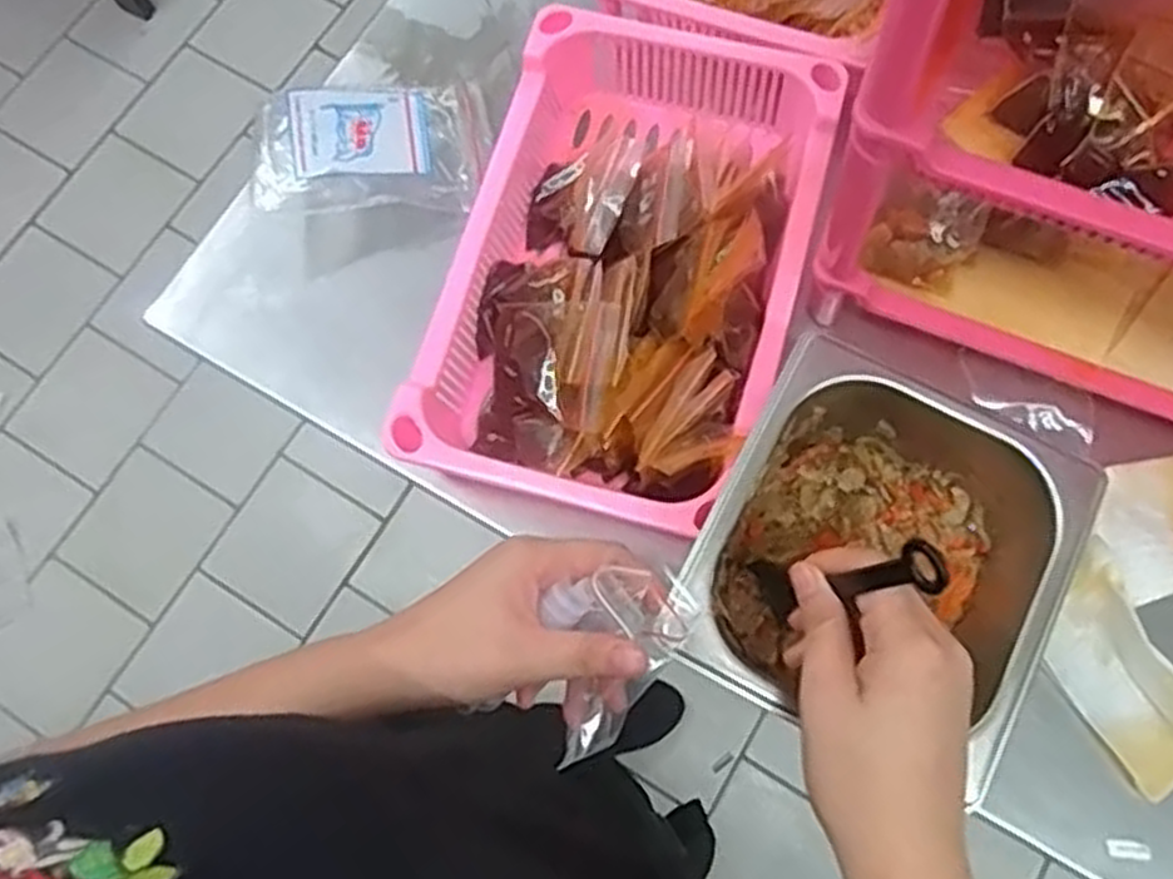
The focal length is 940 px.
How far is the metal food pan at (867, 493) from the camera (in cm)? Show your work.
Endpoints: (719, 489), (1045, 646)
Physical size ≈ 18.5 cm
Size in pixels = √((1045 - 719)² + (646 - 489)²) = 362 px
Distance from the camera = focal length · physical size / size in pixels = 940 · 18.5 / 362 = 48.0 cm
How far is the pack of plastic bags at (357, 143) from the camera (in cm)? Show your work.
Endpoints: (259, 143), (490, 150)
Physical size ≈ 15.0 cm
Size in pixels = √((490 - 259)² + (150 - 143)²) = 231 px
Distance from the camera = focal length · physical size / size in pixels = 940 · 15.0 / 231 = 61.0 cm
